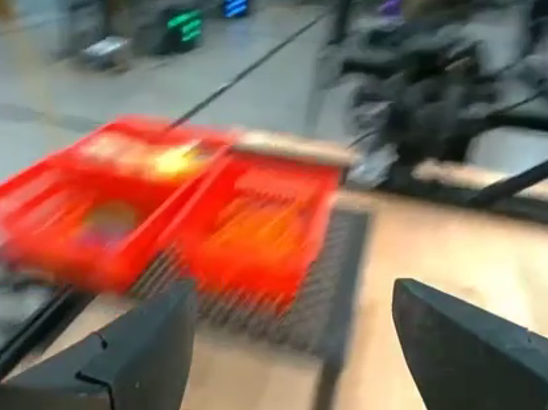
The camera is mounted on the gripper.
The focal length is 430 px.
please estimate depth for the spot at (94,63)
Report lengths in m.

Roughly 4.077 m.

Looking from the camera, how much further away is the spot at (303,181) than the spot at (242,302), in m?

Roughly 0.081 m.

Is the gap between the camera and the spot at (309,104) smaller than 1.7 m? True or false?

False.

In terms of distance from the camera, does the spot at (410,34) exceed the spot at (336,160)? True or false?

False.

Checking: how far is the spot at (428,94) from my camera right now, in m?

Roughly 0.557 m.

